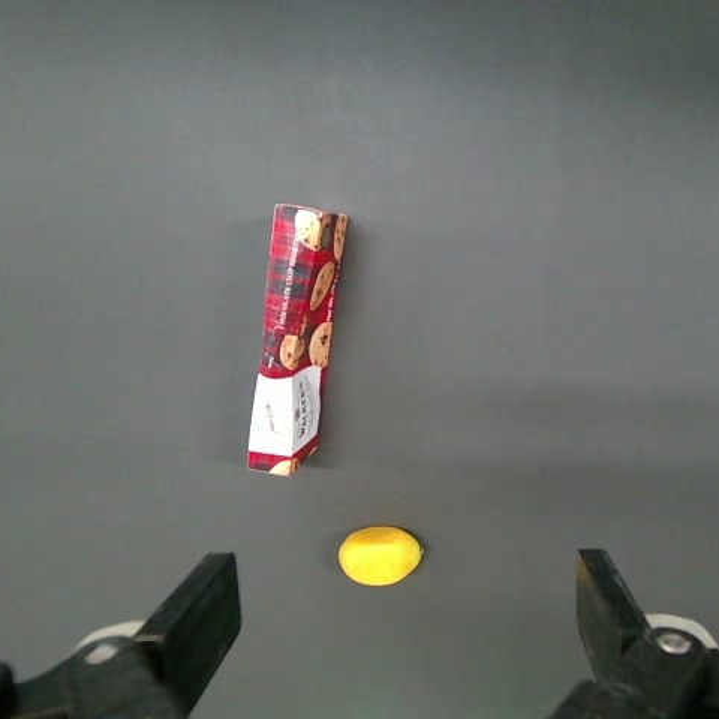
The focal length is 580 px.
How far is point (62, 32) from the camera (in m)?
0.500
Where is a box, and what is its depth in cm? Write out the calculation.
Position in the image: (307, 246)
Edges: (277, 474), (312, 208)
Size in pixels = sqrt((312 - 277)^2 + (474 - 208)^2) = 268 px
Actual size: about 22.4 cm
Distance from the camera = focal length * actual size / size in pixels = 580 * 22.4 / 268 = 48.5 cm
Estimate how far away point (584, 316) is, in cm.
55.5
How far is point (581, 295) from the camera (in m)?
0.551
